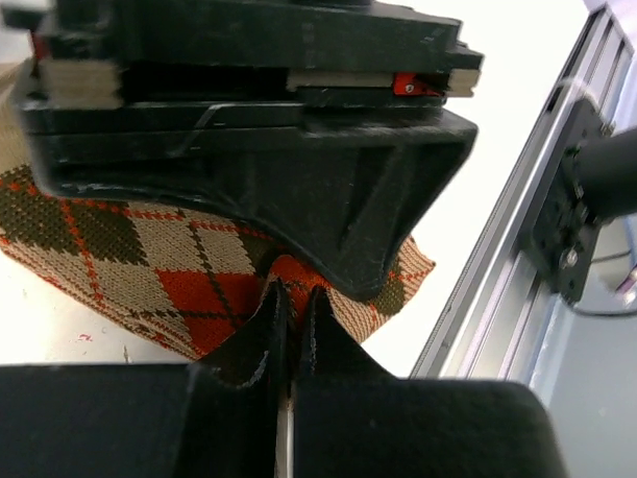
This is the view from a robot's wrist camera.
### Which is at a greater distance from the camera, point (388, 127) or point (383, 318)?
point (383, 318)

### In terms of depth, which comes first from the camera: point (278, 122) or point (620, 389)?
point (278, 122)

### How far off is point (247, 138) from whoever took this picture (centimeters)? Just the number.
7.9

